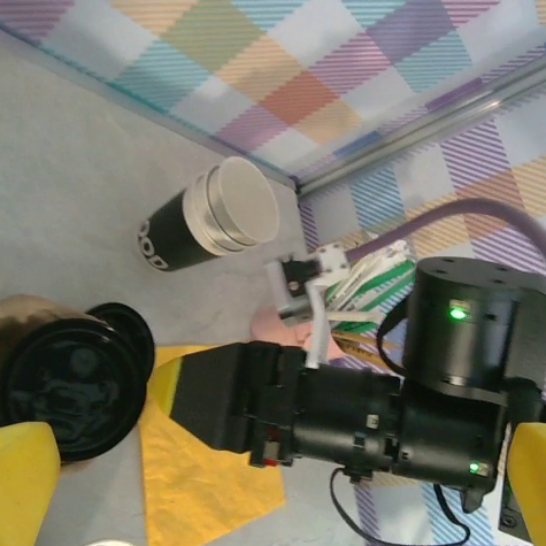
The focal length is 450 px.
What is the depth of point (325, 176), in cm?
85.5
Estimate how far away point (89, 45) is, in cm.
49.4
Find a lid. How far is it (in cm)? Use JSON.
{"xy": [72, 376], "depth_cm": 29.3}
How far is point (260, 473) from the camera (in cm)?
53.2
